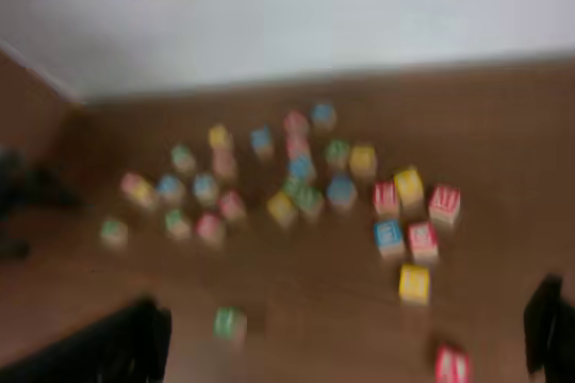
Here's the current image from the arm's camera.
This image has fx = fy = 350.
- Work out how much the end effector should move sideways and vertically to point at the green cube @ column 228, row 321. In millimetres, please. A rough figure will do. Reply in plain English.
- Needs 133 mm to the left and 271 mm down to point at the green cube @ column 228, row 321.
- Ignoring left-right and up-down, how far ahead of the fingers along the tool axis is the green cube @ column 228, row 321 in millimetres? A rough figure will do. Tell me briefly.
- That'd be 264 mm.
